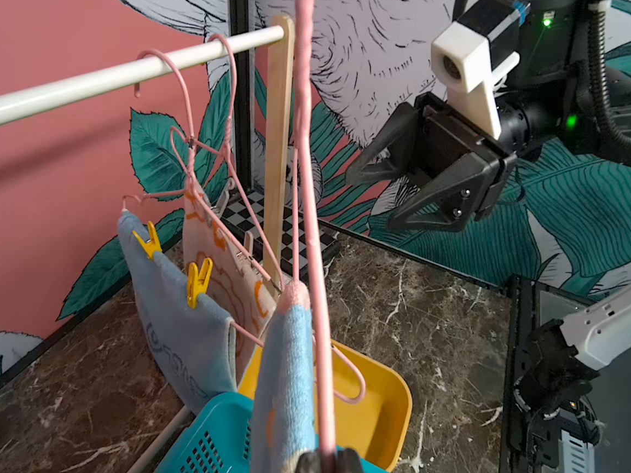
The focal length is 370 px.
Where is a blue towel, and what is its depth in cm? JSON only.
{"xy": [189, 334], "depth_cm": 44.2}
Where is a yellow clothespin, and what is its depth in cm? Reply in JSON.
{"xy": [196, 275], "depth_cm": 39.8}
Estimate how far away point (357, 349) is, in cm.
67.1
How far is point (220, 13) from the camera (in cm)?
78.1
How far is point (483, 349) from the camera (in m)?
0.704
